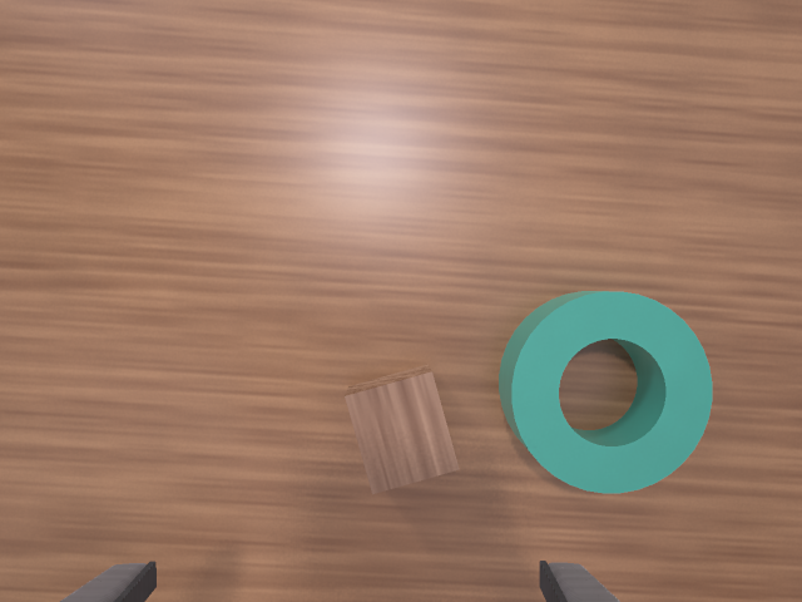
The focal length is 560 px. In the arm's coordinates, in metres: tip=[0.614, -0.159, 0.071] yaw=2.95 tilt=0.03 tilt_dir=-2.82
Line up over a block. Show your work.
Block: pixel (401, 429)
Spot straight below the gripper: (363, 457)
Gap right in the picture ≈ 0.012 m
Gap up in the picture ≈ 0.013 m
Picture right, in the arm's axes = (cos(yaw), sin(yaw)) = (cos(2.95), sin(2.95)) = (-0.982, 0.190)
Picture up, in the arm's axes = (-sin(yaw), cos(yaw)) = (-0.190, -0.982)
Move = gap right × picture right + gap up × picture up = 0.012 × (-0.982, 0.190) + 0.013 × (-0.190, -0.982) = (-0.014, -0.010) m
Target = tip + move = (0.614, -0.159) + (-0.014, -0.010) = (0.600, -0.169) m
Length of the move = √((-0.014)² + (-0.010)²) = 0.017 m
Lined up to begin with (within 0.02 m)? 0.017 < 0.02, so yes
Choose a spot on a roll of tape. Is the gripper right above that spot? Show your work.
Roll of tape: pixel (654, 406)
Spot straight below the gripper: (363, 457)
Gap right in the picture ≈ 0.089 m
Gap up in the picture ≈ 0.019 m
Picture right, in the arm's axes = (cos(yaw), sin(yaw)) = (cos(2.95), sin(2.95)) = (-0.982, 0.190)
Picture up, in the arm's axes = (-sin(yaw), cos(yaw)) = (-0.190, -0.982)
Move = gap right × picture right + gap up × picture up = 0.089 × (-0.982, 0.190) + 0.019 × (-0.190, -0.982) = (-0.091, -0.002) m
Target = tip + move = (0.614, -0.159) + (-0.091, -0.002) = (0.523, -0.161) m
Length of the move = √((-0.091)² + (-0.002)²) = 0.091 m
Lined up (within 0.02 m)? 0.091 ≥ 0.02, so no
